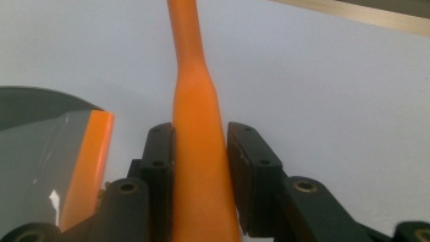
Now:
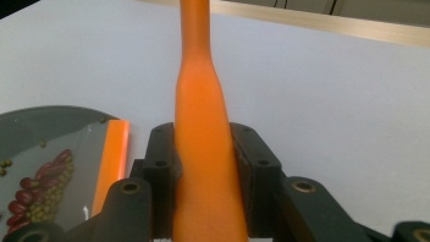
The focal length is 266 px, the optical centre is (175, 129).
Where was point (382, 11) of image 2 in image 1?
[381, 6]
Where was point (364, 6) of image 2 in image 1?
[364, 0]
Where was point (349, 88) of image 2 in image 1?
[355, 73]
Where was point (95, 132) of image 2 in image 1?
moved
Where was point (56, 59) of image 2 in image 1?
[44, 25]
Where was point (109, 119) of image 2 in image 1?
moved
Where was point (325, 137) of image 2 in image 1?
[329, 121]
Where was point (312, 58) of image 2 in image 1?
[317, 40]
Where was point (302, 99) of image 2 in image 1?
[306, 81]
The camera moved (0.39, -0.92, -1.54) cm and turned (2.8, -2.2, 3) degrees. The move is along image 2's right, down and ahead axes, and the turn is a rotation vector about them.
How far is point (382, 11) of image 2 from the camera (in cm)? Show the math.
Match in image 1: (381, 6)
Lens distortion: small
Without the rotation = (381, 6) rotated by (-2.8, 2.2, -3) degrees = (386, 7)
Disparity in x = 386 − 382 = 4 px, too small to triangulate
Depth ≈ 113.9 cm
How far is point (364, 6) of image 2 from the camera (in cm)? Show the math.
Match in image 1: (364, 0)
Lens distortion: small
Without the rotation = (364, 0) rotated by (-2.8, 2.2, -3) degrees = (368, 2)
Disparity in x = 368 − 364 = 4 px, too small to triangulate
Depth ≈ 115.8 cm
